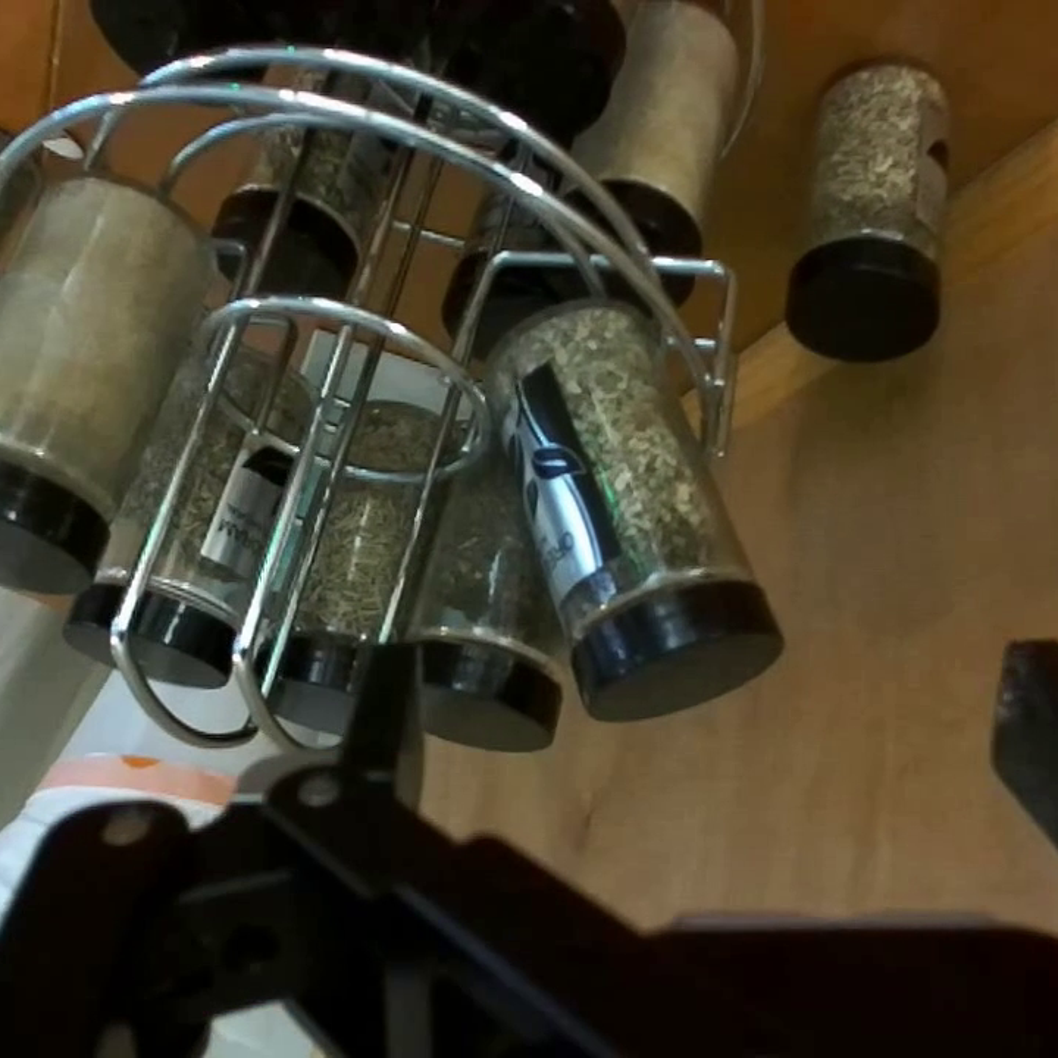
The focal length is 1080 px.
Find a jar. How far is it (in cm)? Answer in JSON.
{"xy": [667, 622], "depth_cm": 21.1}
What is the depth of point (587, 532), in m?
0.224
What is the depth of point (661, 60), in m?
0.318
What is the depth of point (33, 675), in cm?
154.2
